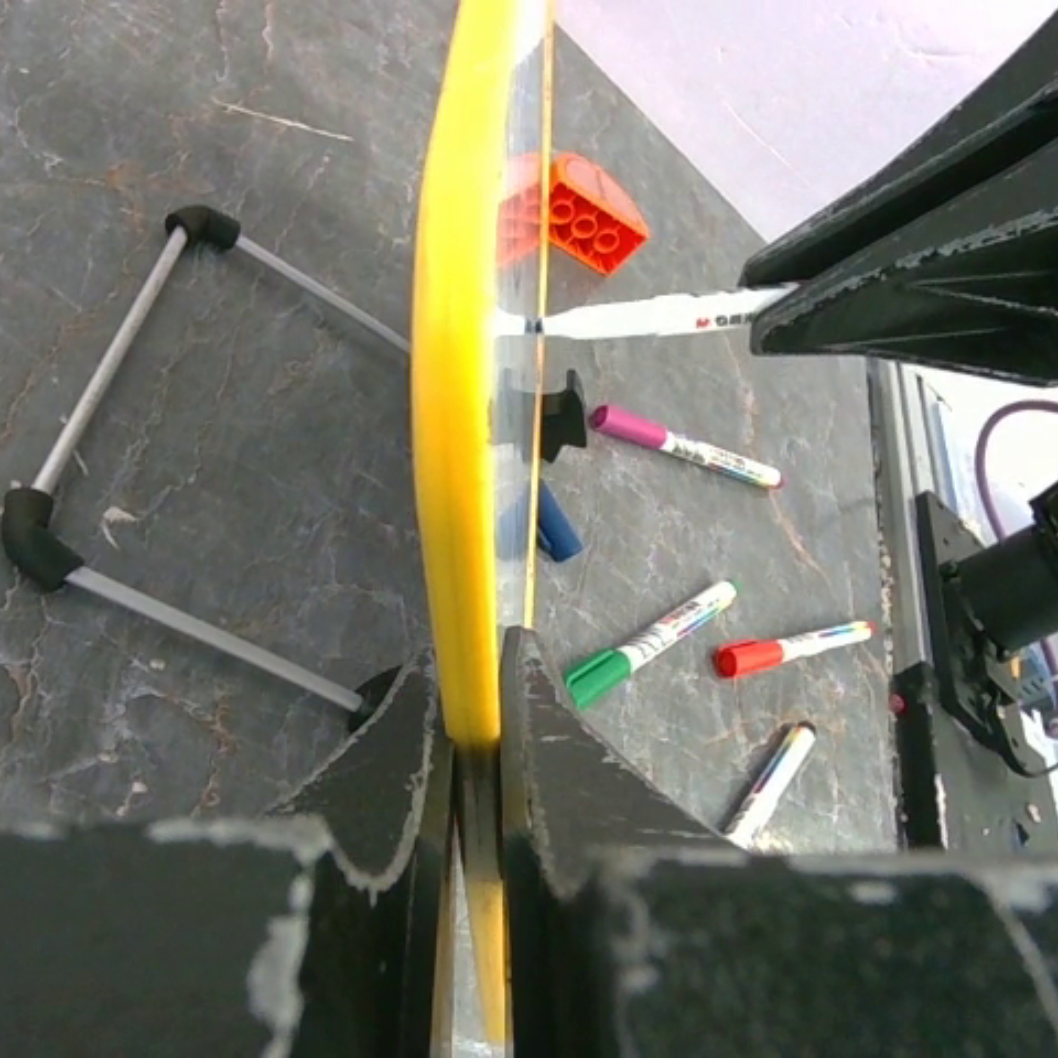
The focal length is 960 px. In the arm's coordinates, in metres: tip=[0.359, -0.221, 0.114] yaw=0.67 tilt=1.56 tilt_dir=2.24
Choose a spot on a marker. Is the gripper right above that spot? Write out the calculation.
Marker: at (611, 666)
Where the gripper would land: (212, 857)
Offset right in the picture: about 0.127 m
Offset up in the picture: about 0.092 m
Picture right, in the arm's axes = (cos(yaw), sin(yaw)) = (cos(0.67), sin(0.67)) = (0.784, 0.621)
Picture up, in the arm's axes = (-sin(yaw), cos(yaw)) = (-0.621, 0.784)
Move = offset right * picture right + offset up * picture up = 0.127 * (0.784, 0.621) + 0.092 * (-0.621, 0.784) = (0.042, 0.151) m
New position = tip + move = (0.359, -0.221) + (0.042, 0.151) = (0.401, -0.070) m
Distance to move = sqrt(0.042^2 + 0.151^2) = 0.157 m
Lined up (within 0.02 m)? 0.157 >= 0.02, so no
